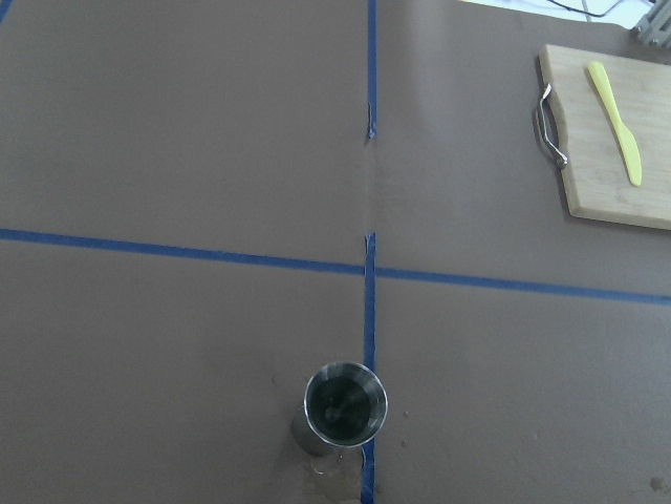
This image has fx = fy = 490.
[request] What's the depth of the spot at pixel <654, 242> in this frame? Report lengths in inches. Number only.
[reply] 20.2
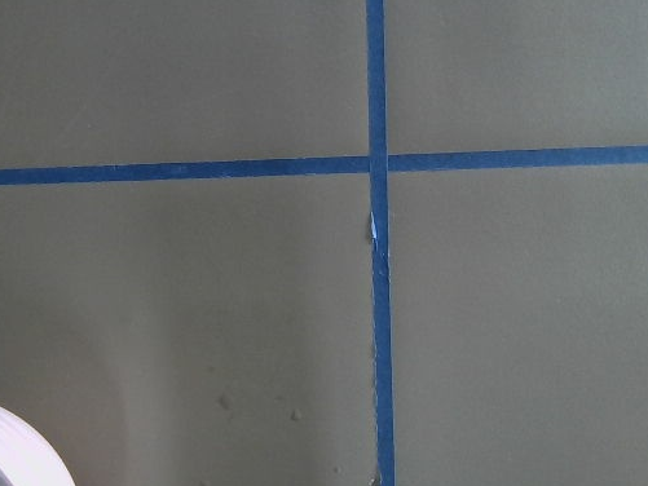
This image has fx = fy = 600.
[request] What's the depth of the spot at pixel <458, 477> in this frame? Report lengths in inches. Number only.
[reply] 14.1
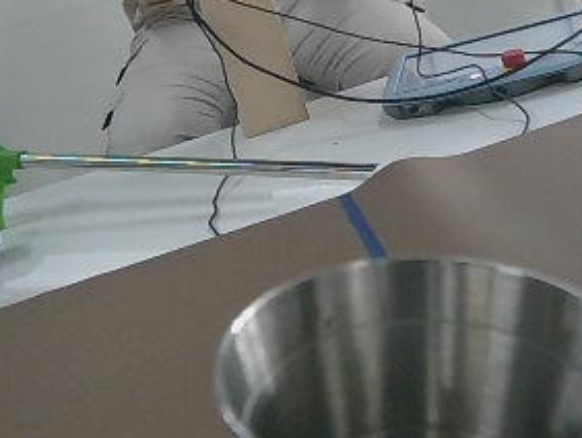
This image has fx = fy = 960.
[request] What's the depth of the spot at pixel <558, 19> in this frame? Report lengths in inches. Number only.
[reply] 50.6
